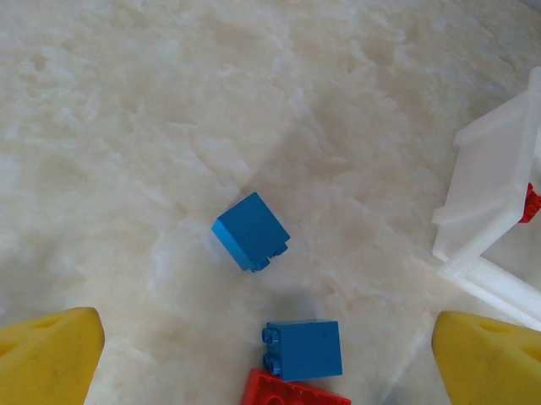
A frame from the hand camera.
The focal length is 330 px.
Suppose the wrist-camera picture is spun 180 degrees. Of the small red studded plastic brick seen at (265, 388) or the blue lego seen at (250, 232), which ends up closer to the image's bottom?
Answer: the blue lego
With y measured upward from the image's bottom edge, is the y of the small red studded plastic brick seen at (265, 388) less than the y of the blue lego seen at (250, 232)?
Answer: yes
